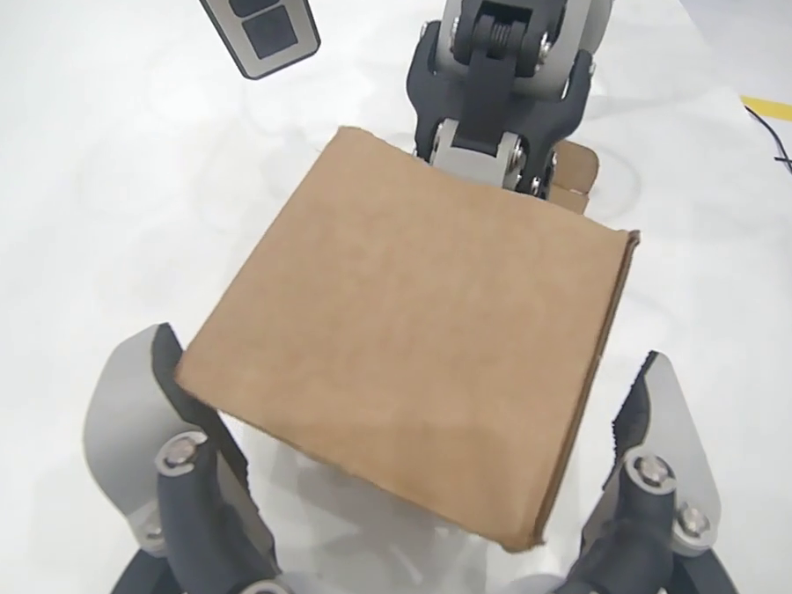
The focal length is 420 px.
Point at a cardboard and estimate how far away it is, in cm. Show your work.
Pixel: (413, 326)
Endpoints: (243, 267), (585, 397)
Size in pixels = √((585 − 243)² + (397 − 267)²) = 366 px
Real size ≈ 8.8 cm
Depth = focal length × real size ÷ size in pixels = 420 × 8.8 ÷ 366 = 10.1 cm
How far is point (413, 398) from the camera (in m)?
0.092
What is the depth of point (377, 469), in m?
0.086
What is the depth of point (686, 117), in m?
0.298
